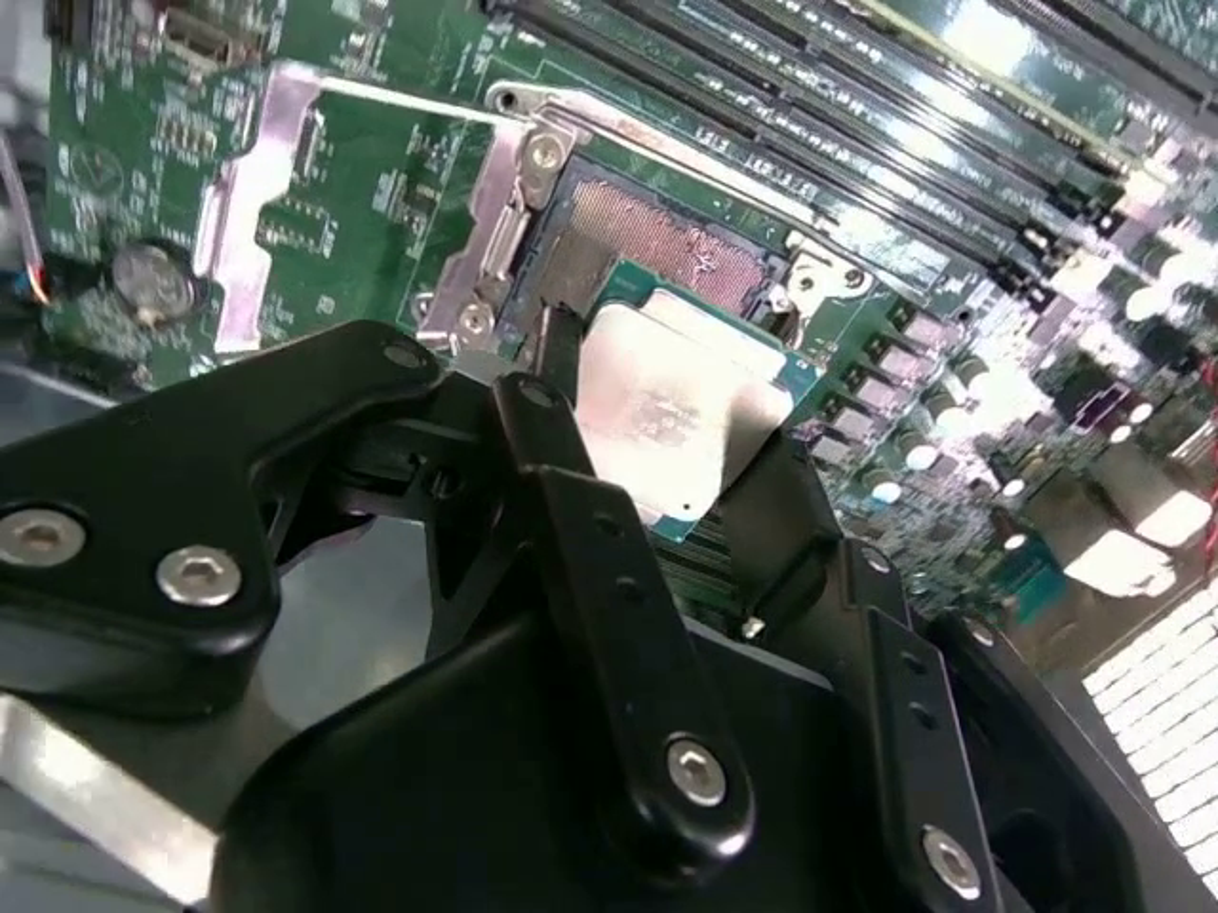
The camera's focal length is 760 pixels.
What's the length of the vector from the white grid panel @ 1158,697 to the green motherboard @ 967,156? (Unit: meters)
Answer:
0.148 m.
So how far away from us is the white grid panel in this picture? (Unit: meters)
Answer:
0.196 m.
